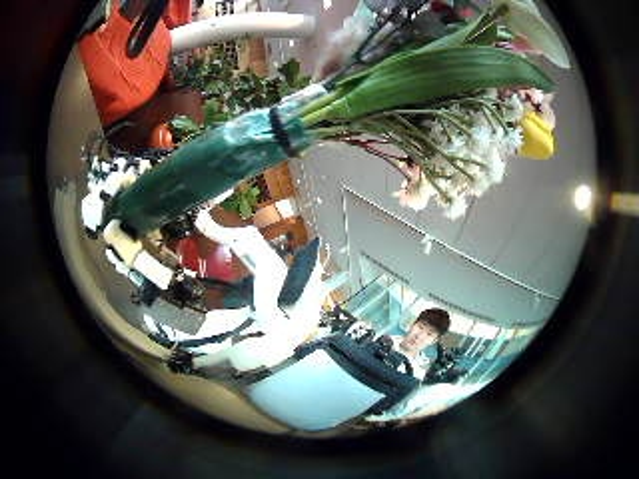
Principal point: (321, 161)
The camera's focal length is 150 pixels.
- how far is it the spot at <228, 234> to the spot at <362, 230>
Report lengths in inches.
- 127in.
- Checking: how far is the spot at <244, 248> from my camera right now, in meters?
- 0.32m.
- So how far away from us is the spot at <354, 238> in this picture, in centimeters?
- 343cm.
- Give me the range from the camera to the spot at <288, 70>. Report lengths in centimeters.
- 141cm.
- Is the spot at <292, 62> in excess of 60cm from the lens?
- Yep.
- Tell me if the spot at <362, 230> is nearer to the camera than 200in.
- Yep.
